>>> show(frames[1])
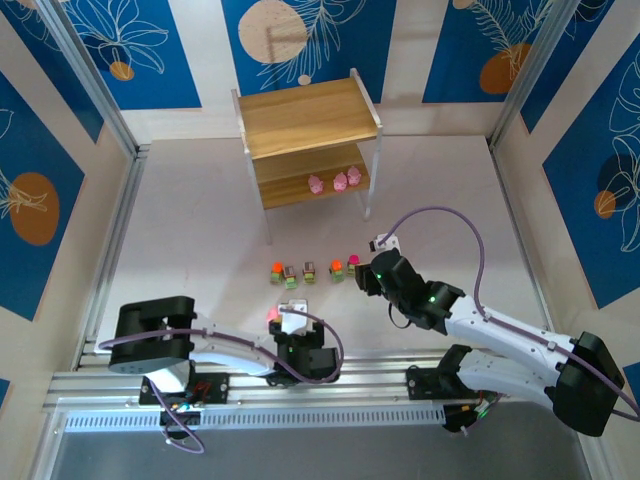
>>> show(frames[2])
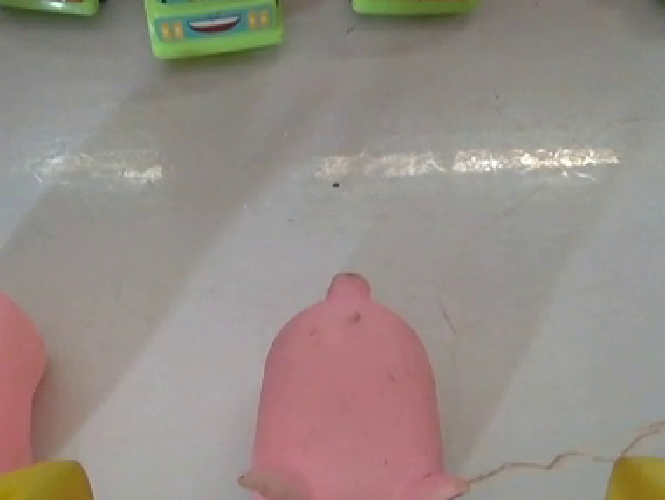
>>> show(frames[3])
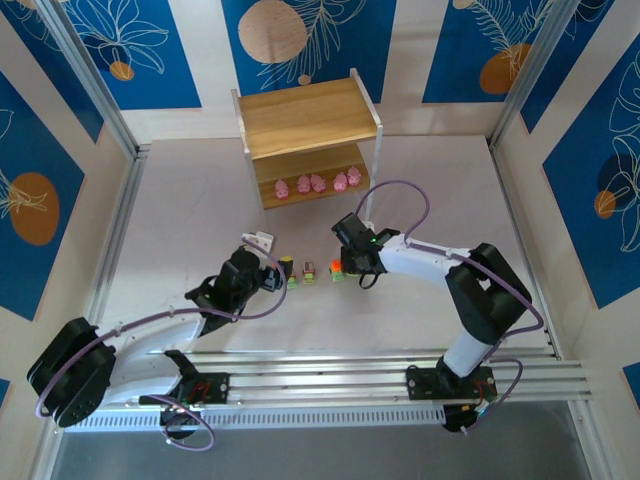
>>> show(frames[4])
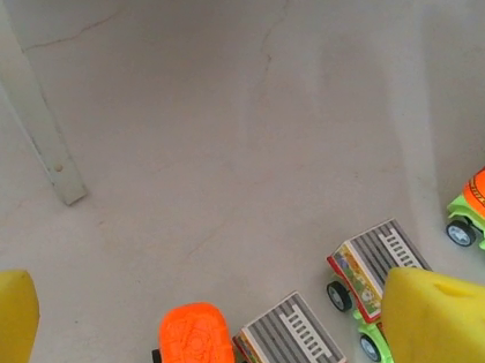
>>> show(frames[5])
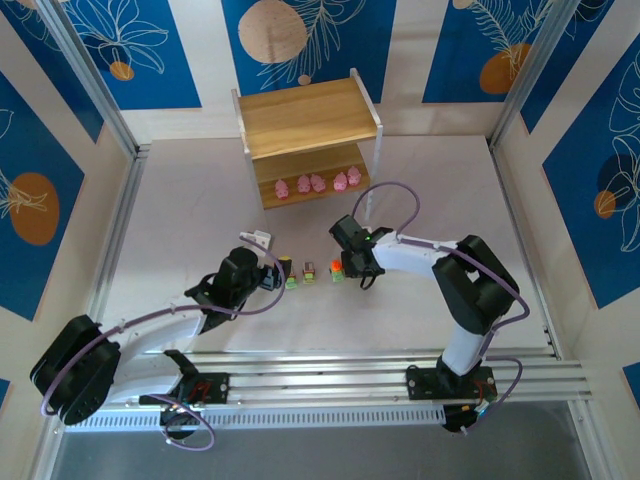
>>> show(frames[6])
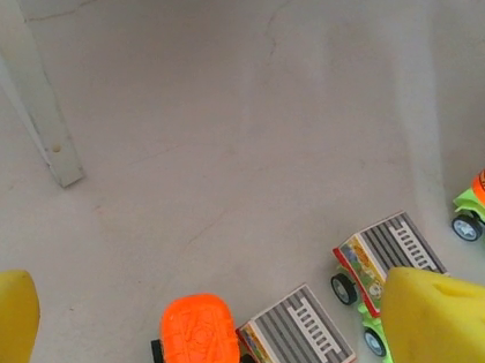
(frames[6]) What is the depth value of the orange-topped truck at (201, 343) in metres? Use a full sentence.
From where the picture was taken, the orange-topped truck at (201, 343) is about 0.149 m away.
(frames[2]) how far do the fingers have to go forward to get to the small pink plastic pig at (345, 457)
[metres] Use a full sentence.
In the gripper's forward direction, the gap from the tips to the small pink plastic pig at (345, 457) measures 0.007 m.
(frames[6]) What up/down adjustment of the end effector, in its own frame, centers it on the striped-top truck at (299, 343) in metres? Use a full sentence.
In the gripper frame, the vertical correction needed to align with the striped-top truck at (299, 343) is 0.059 m down.
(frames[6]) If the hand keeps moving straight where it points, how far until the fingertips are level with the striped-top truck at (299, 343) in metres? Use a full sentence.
The striped-top truck at (299, 343) lies ahead of the gripper tips, along the gripper axis, by 0.035 m.
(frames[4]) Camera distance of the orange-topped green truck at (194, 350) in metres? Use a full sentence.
The camera is separated from the orange-topped green truck at (194, 350) by 0.156 m.
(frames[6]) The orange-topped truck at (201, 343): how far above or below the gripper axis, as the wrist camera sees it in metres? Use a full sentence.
Viewed through the wrist-mounted camera, the orange-topped truck at (201, 343) is displaced vertically from the gripper's boresight by 0.058 m down.
